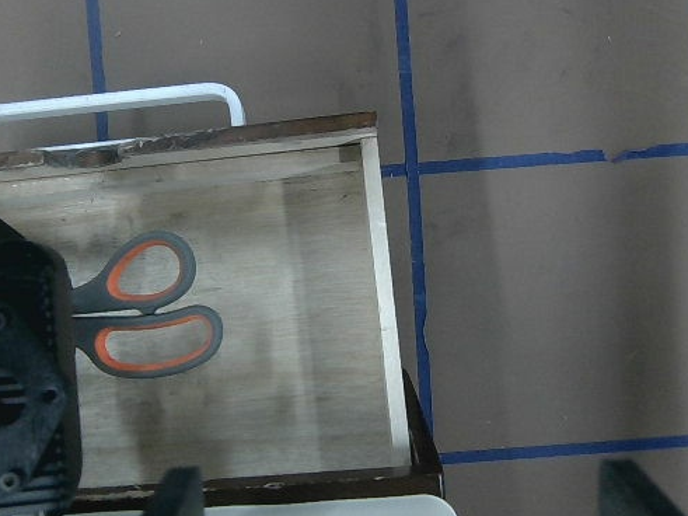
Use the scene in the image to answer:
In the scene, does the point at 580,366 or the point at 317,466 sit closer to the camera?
the point at 317,466

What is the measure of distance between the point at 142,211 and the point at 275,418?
158 mm

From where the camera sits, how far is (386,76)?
51.5cm

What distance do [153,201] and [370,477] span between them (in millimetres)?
218

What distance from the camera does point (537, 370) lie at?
538 mm

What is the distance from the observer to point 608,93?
1.688 feet

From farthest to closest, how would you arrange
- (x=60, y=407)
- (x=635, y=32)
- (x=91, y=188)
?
(x=635, y=32)
(x=91, y=188)
(x=60, y=407)

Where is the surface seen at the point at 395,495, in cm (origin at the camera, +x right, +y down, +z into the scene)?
(2.6, 12.0, 33.2)

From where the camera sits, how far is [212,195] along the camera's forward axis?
41.6 centimetres

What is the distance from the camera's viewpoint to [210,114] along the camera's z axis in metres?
0.519

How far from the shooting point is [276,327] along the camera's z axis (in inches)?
16.38

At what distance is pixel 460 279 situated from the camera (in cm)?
53.1

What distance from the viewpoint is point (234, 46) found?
1.686ft

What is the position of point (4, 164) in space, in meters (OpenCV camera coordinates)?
(-0.187, -0.052, 0.358)

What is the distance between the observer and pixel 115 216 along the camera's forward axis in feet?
1.375

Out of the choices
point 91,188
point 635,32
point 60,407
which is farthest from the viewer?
point 635,32

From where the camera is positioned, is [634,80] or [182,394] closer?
[182,394]

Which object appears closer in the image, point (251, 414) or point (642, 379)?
point (251, 414)

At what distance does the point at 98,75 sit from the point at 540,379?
43.7cm

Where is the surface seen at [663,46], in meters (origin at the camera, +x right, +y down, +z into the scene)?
(0.257, -0.170, 0.510)

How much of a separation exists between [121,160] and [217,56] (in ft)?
0.597

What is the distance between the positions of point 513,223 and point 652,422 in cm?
20.5

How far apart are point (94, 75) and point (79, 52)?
2.1cm
